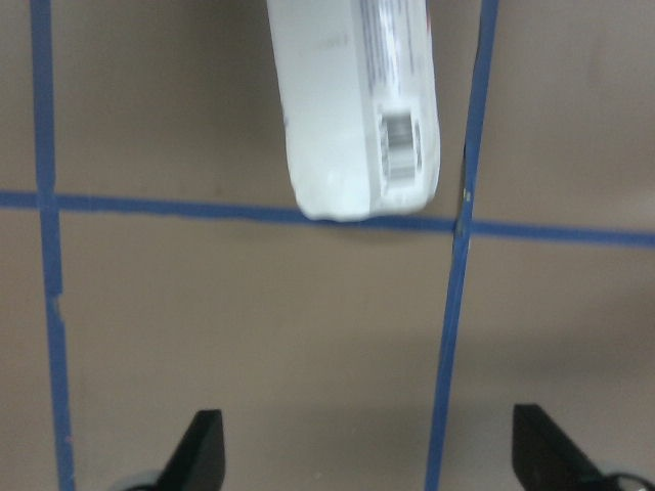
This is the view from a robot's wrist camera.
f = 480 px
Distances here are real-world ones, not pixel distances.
how far between point (220,131) and point (163,133) 3 cm.
Camera distance of point (8,146)? 25 cm.
What is the distance between point (447,33) and point (8,146), measured point to point? 25 cm.
When you look at this photo, can you tell me which of the two, point (163,133) or point (536,257), is positioned farther away from the camera that took it? Point (536,257).
Roughly how much farther back than point (399,45) is point (49,132)? 6 cm.
Tell me the distance from the camera to point (447,33). 27 cm.
In this picture, how far from the camera is point (220,131)? 26 cm.
How far is point (49,132) to point (399,45)? 19 cm.
